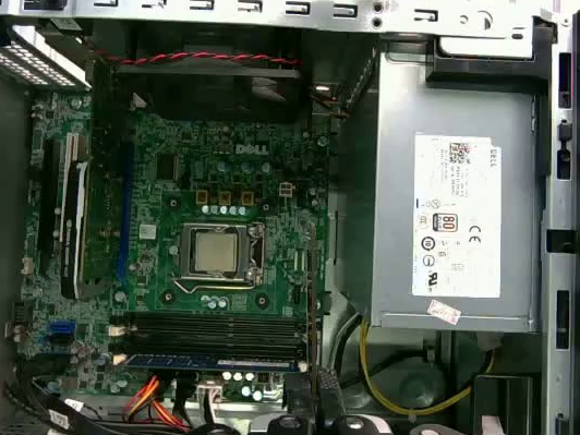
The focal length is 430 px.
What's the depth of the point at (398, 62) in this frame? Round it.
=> ~0.21m
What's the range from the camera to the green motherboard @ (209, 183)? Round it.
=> ~0.35m
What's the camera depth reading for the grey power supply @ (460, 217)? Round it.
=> ~0.21m
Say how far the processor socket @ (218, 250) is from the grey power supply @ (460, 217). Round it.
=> ~0.19m
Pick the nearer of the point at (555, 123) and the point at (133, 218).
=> the point at (555, 123)
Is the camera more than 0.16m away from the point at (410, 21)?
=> yes
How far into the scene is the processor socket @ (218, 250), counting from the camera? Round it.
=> ~0.34m
